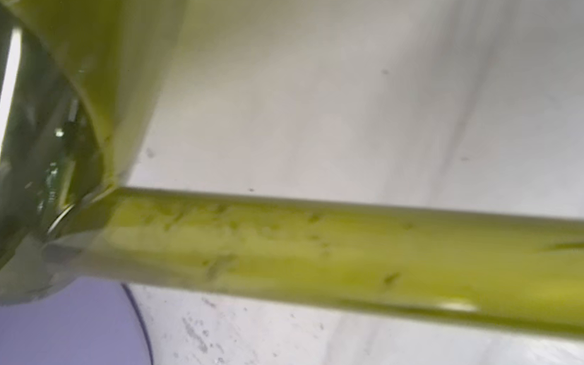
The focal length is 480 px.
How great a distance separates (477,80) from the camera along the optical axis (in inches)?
4.96

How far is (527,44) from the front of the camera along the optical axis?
11.8 cm

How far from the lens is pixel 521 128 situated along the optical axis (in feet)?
0.41

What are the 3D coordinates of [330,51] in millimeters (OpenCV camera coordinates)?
(10, -36, 141)

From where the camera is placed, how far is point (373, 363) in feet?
0.61

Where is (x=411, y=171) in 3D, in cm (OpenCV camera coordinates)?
(3.3, -0.3, 14.6)

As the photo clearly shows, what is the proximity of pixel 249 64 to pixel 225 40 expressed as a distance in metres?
0.01

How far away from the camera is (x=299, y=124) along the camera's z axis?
15.7 cm

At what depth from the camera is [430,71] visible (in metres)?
0.13

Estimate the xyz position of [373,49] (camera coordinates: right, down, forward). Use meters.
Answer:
(0.021, -0.034, 0.135)

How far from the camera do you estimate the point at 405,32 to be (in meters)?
0.13

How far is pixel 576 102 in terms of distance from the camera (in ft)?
0.39

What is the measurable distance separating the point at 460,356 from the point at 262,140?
0.297 ft

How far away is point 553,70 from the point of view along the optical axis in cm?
11.8

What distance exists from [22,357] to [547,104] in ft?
0.72

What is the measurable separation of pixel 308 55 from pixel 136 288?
17.2 centimetres

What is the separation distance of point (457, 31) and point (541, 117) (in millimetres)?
27

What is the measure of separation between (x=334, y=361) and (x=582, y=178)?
0.11 m
